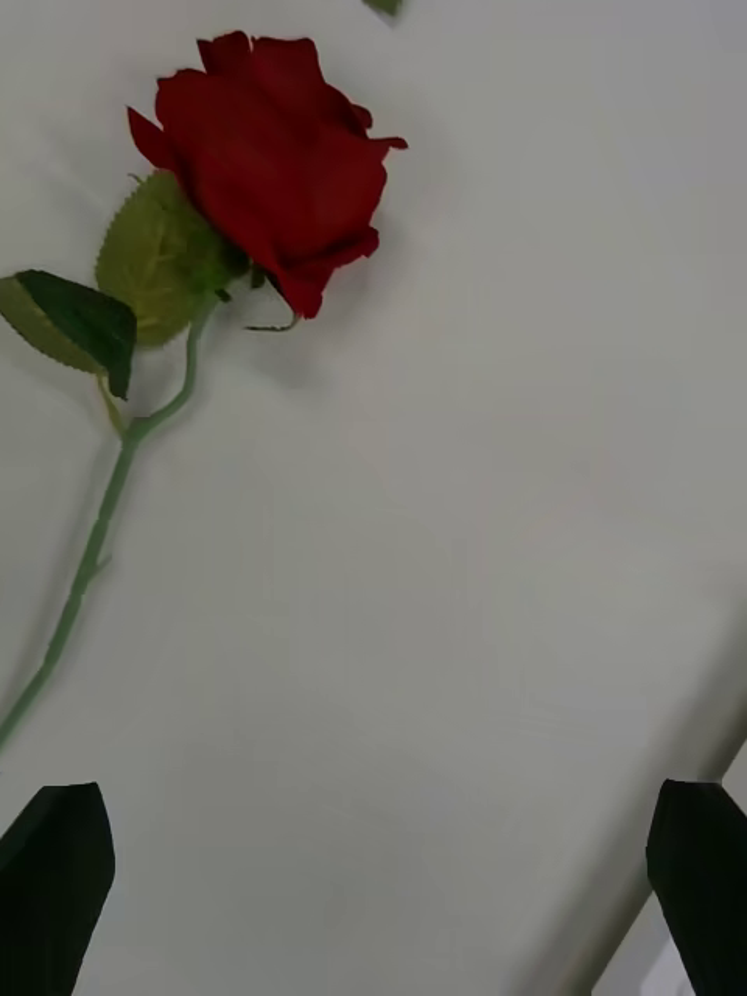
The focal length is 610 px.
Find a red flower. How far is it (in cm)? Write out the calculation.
Pixel: (265, 147)
Edges: (212, 221), (342, 95)
Apparent size = √((342 − 212)² + (221 − 95)²) = 181 px
Actual size ≈ 5.7 cm
Distance = focal length × actual size ÷ apparent size = 610 × 5.7 ÷ 181 = 19.2 cm
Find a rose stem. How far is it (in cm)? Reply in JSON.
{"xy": [89, 565], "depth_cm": 25.6}
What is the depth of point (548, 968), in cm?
34.6
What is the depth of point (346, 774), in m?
0.30
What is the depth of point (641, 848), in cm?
34.4
